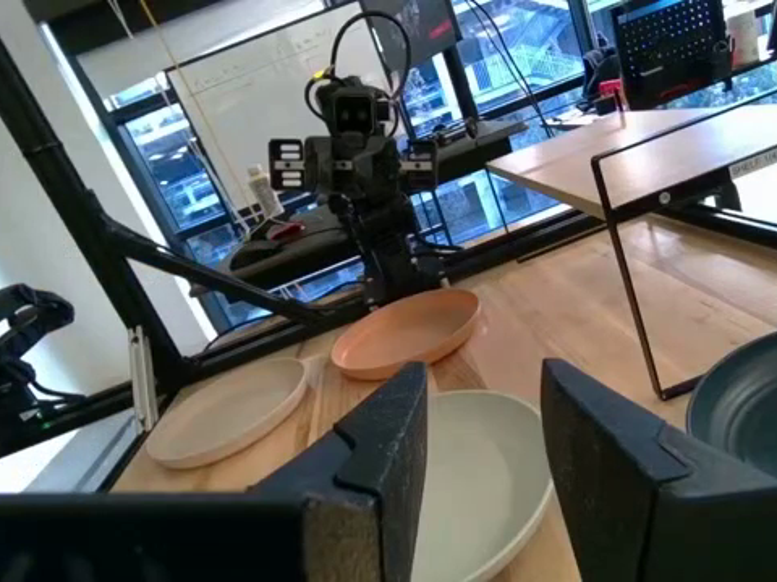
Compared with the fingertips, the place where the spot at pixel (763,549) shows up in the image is lower.
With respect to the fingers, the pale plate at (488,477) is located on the right.
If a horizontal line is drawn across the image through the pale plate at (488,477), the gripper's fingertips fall above it.
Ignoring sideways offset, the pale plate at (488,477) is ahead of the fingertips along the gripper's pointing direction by 8 in.
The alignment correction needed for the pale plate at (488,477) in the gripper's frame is 1 in to the right and 8 in down.
